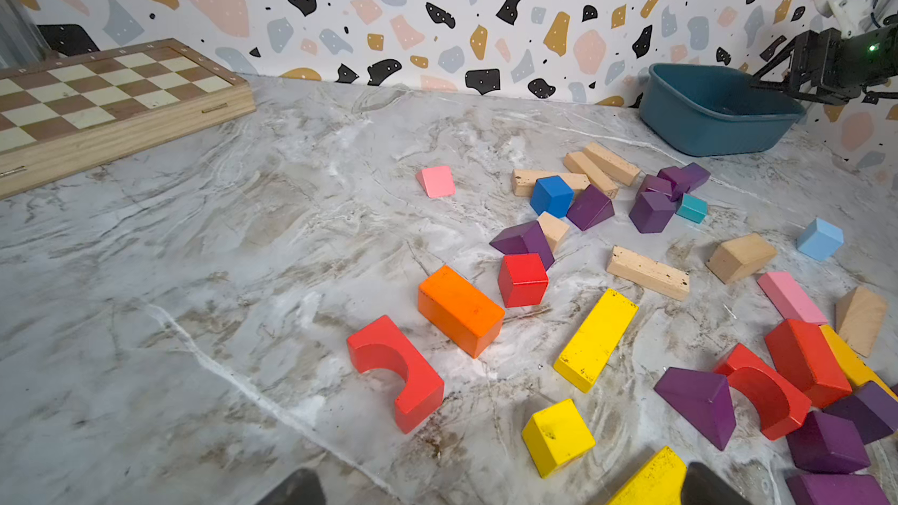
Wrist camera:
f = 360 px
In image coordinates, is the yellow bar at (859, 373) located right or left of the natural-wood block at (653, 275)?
right
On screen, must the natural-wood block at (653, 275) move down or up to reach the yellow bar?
down
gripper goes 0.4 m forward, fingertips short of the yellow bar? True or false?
false
